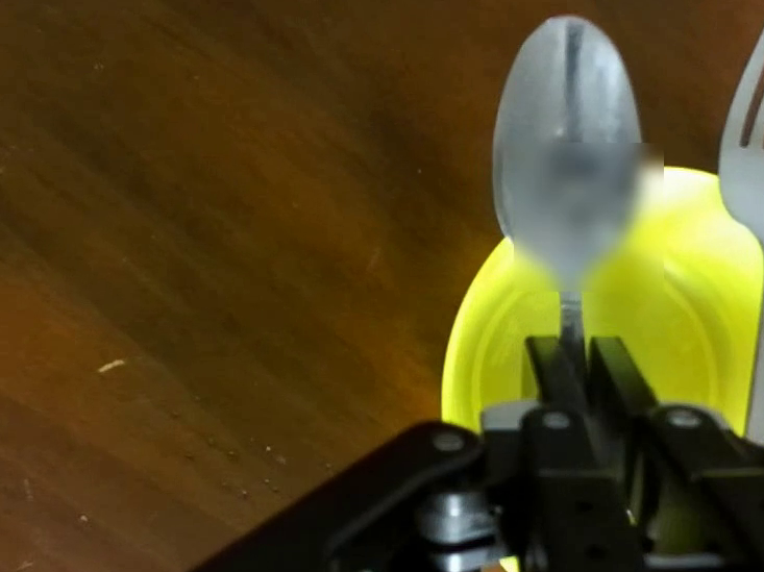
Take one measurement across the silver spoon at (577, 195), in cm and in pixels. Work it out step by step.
Actual size ≈ 3.1 cm
Endpoints: (494, 190), (635, 199)
Size in the image = √((635 − 494)² + (199 − 190)²) = 141 px
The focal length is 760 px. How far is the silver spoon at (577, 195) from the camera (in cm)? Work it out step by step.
Distance from the camera = focal length × actual size / size in the image = 760 × 3.1 / 141 = 16.7 cm
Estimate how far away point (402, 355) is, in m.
0.231
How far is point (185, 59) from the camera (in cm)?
22.2
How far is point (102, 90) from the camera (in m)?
0.217
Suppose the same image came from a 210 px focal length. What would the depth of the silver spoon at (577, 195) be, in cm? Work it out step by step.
Distance from the camera = focal length × actual size / size in the image = 210 × 3.1 / 141 = 4.6 cm
